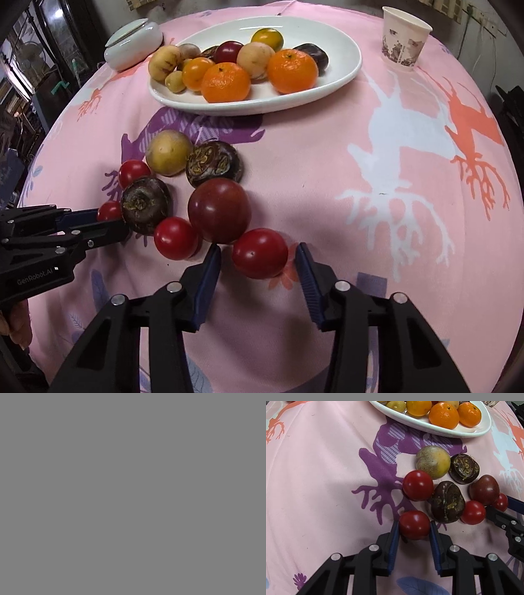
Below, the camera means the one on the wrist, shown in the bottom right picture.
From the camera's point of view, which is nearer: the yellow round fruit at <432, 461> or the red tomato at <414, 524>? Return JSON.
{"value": "red tomato"}
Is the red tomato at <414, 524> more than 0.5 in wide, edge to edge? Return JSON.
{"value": true}
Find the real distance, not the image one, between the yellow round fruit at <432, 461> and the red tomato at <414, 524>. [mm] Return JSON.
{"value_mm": 66}
